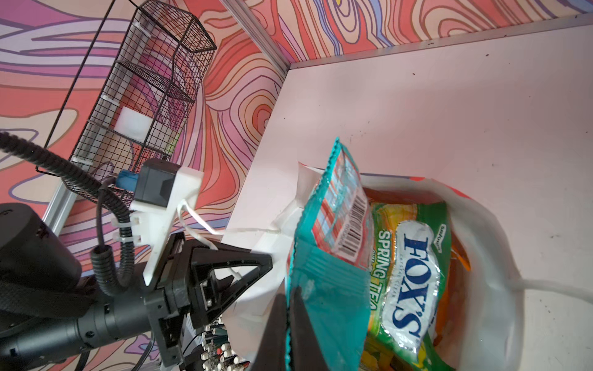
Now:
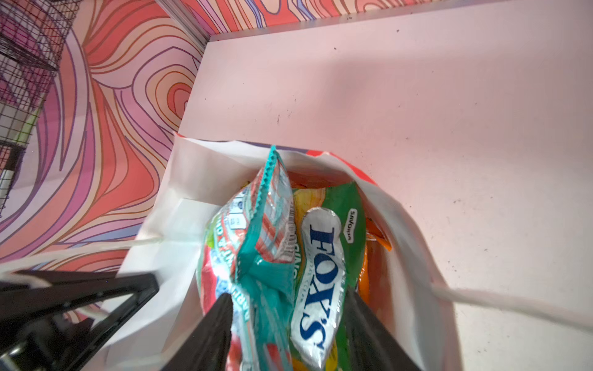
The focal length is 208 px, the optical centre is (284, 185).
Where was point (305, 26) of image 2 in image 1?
[383, 53]
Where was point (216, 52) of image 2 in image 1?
[296, 78]
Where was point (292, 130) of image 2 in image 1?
[364, 149]
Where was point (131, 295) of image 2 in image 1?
[256, 267]
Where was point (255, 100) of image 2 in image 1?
[330, 121]
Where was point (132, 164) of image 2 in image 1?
[222, 170]
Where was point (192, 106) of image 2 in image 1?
[273, 124]
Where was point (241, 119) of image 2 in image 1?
[316, 137]
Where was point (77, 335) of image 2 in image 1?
[222, 287]
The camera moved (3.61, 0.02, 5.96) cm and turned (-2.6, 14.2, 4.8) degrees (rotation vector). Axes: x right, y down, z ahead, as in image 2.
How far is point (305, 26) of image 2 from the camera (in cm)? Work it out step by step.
In image 1: (383, 53)
Lens distortion: small, but non-square pixels can throw off triangulation
Depth by eye ~ 48.3 cm
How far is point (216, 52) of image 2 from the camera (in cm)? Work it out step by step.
In image 1: (296, 78)
Lens distortion: small, but non-square pixels can throw off triangulation
Depth by eye ~ 58.0 cm
